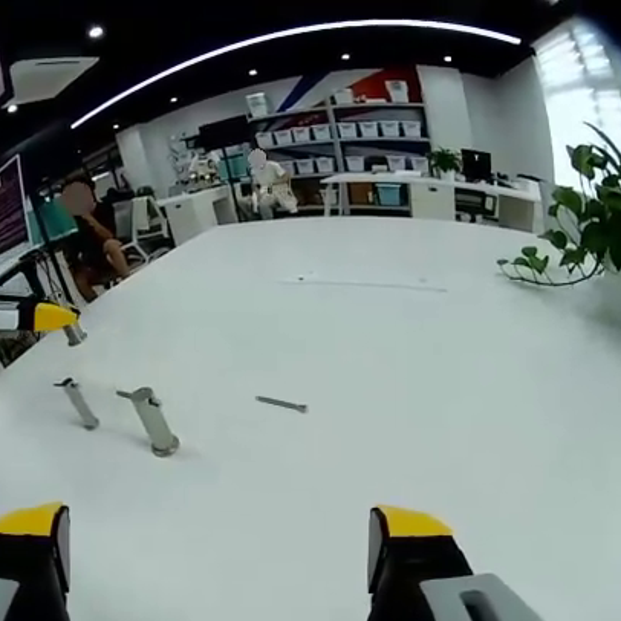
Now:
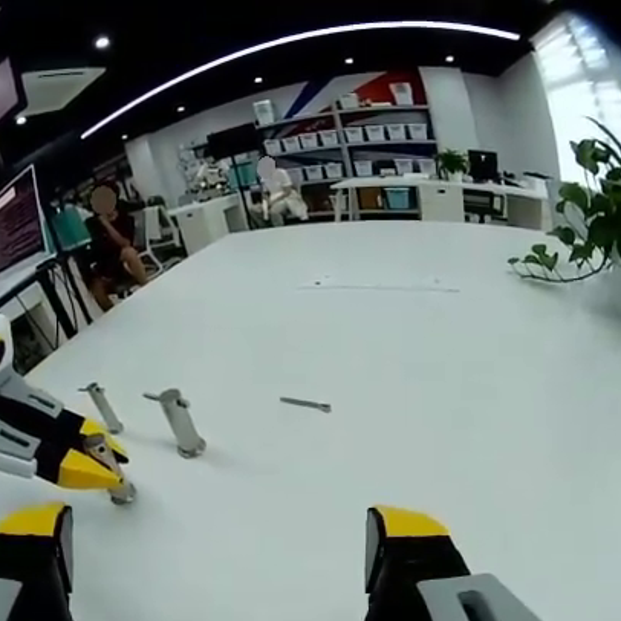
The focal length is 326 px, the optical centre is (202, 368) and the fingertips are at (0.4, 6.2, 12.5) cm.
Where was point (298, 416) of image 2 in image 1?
[275, 415]
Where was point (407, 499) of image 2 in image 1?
[399, 498]
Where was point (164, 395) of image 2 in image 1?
[137, 393]
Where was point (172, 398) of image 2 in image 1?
[144, 396]
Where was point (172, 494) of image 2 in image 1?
[146, 493]
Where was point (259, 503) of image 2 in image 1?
[231, 504]
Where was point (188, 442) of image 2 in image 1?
[162, 441]
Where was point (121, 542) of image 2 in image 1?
[97, 537]
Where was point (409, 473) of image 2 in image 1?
[388, 475]
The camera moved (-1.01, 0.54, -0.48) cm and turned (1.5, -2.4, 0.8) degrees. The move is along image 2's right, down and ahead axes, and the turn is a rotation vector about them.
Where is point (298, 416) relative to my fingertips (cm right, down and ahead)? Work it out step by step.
Match in image 1: (275, 415)
Lens distortion: small
With the camera's turn undone = (275, 415) rotated by (-1.5, 2.4, -0.8) degrees = (291, 423)
Disparity in x = 291 - 298 = -7 px, too small to triangulate
Depth ≈ 29.1 cm
Right of the camera ≈ 9.0 cm
Down from the camera ≈ 4.5 cm
Offset = (right, down, depth) - fingertips = (9.0, 4.5, 29.1) - (0.4, 6.2, 12.5) = (8.6, -1.7, 16.6) cm
Between the fingers? no
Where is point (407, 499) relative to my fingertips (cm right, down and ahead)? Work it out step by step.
Match in image 1: (399, 498)
Lens distortion: too large to triangulate
Depth ≈ 18.4 cm
Right of the camera ≈ 14.6 cm
Down from the camera ≈ 9.3 cm
Offset = (right, down, depth) - fingertips = (14.6, 9.3, 18.4) - (0.4, 6.2, 12.5) = (14.2, 3.1, 5.9) cm
Between the fingers? no
